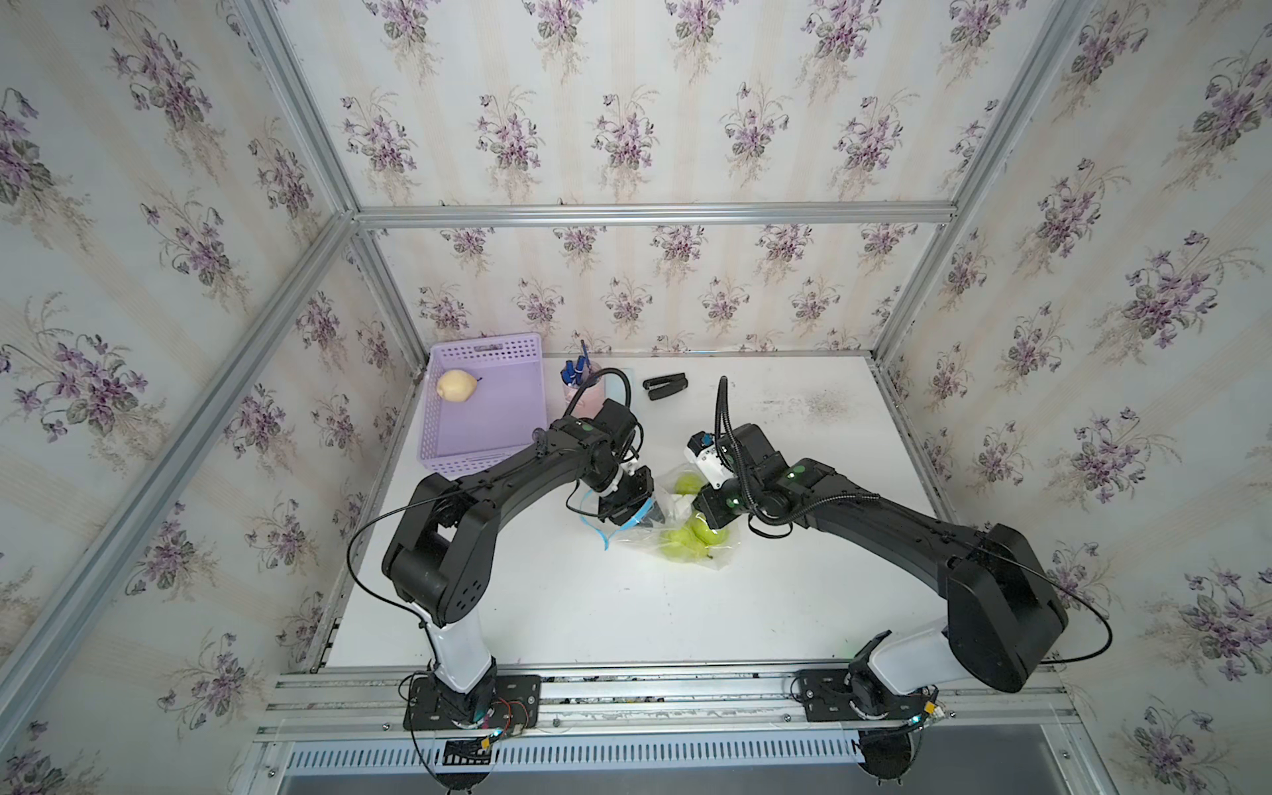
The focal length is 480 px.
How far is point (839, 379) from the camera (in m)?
1.206
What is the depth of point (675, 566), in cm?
86.9
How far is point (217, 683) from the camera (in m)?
0.664
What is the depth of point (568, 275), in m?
1.097
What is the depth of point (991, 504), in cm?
92.2
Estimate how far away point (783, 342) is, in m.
1.257
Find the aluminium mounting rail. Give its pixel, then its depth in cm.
(674, 722), 73.7 cm
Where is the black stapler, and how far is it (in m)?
(666, 385), 1.137 m
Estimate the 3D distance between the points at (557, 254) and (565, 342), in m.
0.252
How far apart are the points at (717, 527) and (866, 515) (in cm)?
25.8
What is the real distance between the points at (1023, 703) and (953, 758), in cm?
14.9
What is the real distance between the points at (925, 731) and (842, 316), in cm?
84.7
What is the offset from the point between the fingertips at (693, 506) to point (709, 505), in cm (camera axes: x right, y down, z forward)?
1.2, -2.4, -10.5
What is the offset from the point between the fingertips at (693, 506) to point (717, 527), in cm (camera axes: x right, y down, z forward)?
2.3, 0.9, -11.0
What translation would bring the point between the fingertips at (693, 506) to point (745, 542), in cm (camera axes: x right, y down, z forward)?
10.4, 8.1, 5.8
